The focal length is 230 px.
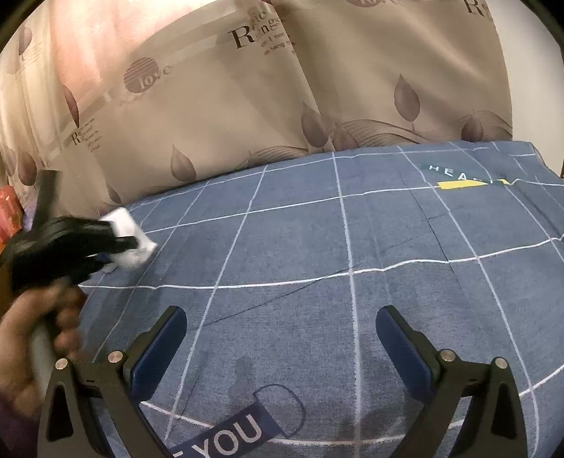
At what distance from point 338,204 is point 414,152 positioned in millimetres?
201

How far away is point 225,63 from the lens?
0.31 metres

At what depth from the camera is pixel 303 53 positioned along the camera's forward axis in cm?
29.0

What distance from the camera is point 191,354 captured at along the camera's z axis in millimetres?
148

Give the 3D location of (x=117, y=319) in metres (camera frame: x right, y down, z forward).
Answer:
(-0.190, 0.102, 0.195)

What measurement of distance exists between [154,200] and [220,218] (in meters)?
0.27

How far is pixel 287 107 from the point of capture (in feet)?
1.14

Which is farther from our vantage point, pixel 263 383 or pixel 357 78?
pixel 357 78

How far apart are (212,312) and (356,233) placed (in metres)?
0.15

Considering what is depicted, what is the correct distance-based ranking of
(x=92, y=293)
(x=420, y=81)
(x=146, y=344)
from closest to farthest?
(x=146, y=344), (x=92, y=293), (x=420, y=81)

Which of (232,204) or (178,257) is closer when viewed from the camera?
(178,257)

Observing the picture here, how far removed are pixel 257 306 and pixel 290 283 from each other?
0.03m

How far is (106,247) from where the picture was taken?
0.18 metres

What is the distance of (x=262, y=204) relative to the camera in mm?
307

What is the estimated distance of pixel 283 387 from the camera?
0.375 ft

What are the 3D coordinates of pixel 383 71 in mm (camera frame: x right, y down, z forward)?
(172, -273, 291)

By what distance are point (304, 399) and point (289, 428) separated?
21 mm

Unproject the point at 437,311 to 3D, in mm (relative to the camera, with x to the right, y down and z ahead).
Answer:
(108, 55, 123)

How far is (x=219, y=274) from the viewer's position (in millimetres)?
218

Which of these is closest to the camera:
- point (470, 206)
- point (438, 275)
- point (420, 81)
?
point (438, 275)

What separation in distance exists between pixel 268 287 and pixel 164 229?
0.24 m

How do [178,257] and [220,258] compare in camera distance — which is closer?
[220,258]

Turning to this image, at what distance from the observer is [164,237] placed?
0.32 meters
